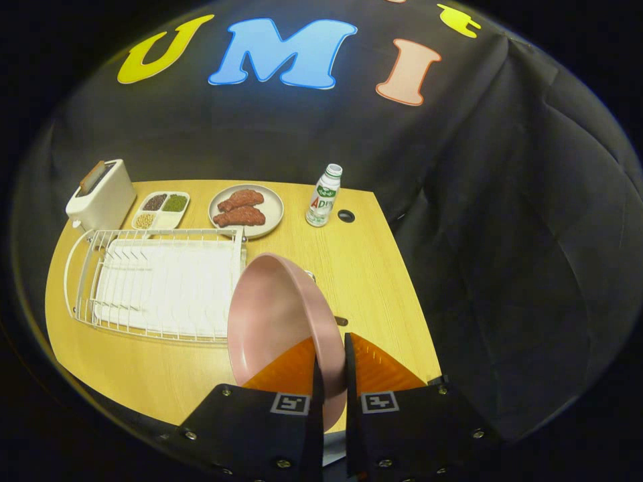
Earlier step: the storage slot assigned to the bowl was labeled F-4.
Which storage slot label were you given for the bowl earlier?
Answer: Slot F-4
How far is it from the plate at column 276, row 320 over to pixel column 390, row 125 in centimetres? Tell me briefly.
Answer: I get 68.4 cm.
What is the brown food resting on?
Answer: The brown food is on a round, light-colored plate.
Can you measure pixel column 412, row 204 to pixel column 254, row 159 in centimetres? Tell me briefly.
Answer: My estimate is 69.0 cm.
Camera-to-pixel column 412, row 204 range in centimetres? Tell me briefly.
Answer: Roughly 91.7 cm from the viewpoint.
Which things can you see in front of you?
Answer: I see a pink bowl, a wire dish rack, a toaster, a divided dish, a plate of brown food, a white bottle, a table and colorful letters.
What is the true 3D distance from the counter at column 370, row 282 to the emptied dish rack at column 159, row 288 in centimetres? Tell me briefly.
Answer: I'd say 49.1 cm.
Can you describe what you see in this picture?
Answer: My gripper is holding a pink bowl over a light wooden table with a white wire dish rack, a toaster, a plate of brown food, a divided dish and a white bottle, in front of a black cloth backdrop with colorful letters.
